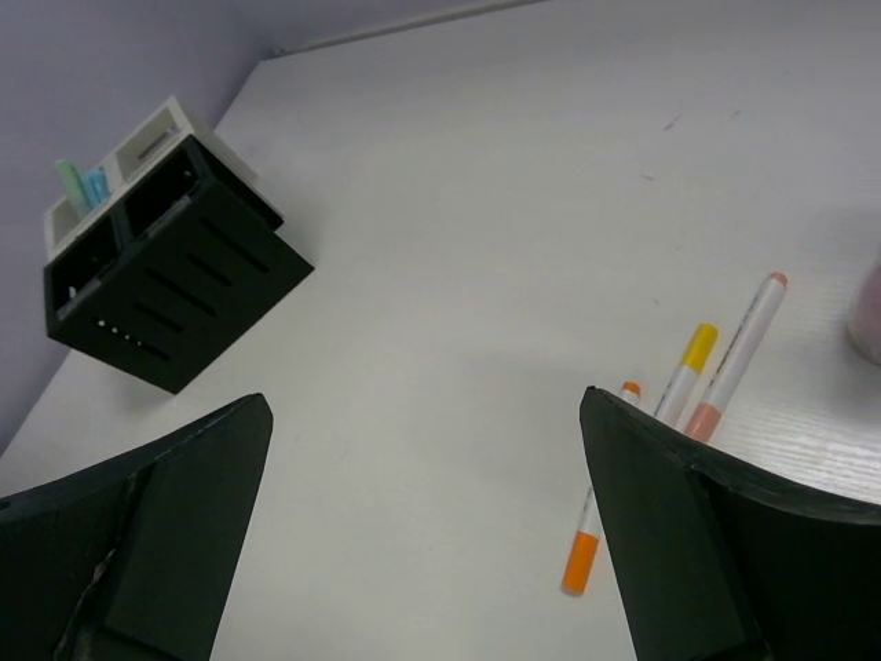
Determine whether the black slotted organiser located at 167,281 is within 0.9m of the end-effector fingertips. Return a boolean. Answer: true
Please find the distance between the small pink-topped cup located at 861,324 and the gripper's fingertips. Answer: around 0.242m
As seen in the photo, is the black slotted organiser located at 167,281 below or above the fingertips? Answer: above
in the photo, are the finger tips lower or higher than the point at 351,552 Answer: higher
